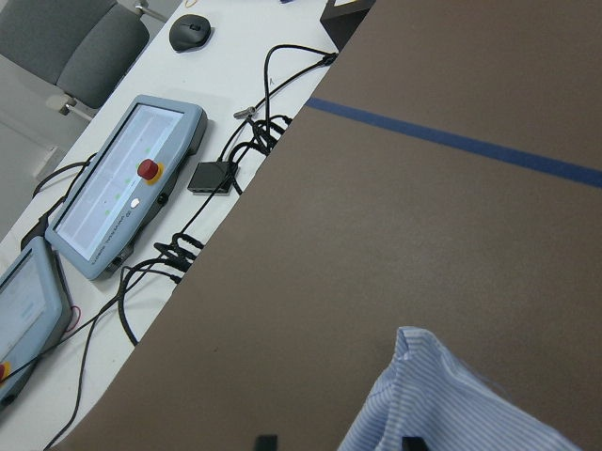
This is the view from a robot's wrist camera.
The surface at 384,27 — depth? Measure in inches. Just the number.
15.3
how far between the surface at 371,240 and the surface at 543,390
Measure in inches. Just the number.
5.2
How far is the surface at 309,131 located from the surface at 401,189? Measure in inches. Just the number.
4.5
What is the depth value of the surface at 371,240? Measure in inches. Just the number.
11.6
which of the surface at 401,189 and the surface at 309,131 does the camera see from farther away
surface at 309,131
